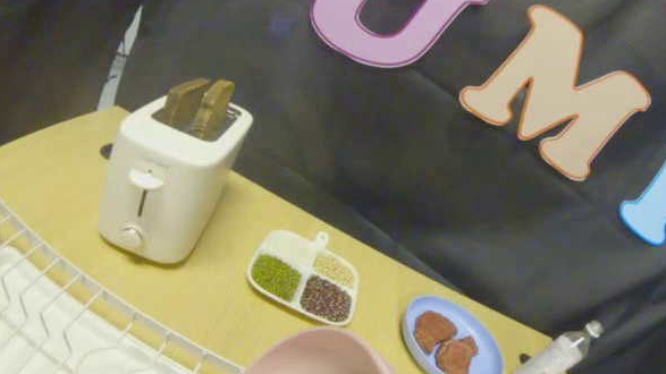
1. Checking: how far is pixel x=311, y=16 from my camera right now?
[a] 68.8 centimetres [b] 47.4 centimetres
[a] 68.8 centimetres
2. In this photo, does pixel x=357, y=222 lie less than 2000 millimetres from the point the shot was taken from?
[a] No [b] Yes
[b] Yes
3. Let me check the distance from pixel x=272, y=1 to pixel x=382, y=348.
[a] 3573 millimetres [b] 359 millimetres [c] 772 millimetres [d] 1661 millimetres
[c] 772 millimetres
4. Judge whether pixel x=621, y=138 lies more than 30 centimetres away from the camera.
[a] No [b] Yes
[b] Yes
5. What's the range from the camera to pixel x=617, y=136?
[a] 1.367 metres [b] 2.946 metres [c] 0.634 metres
[c] 0.634 metres
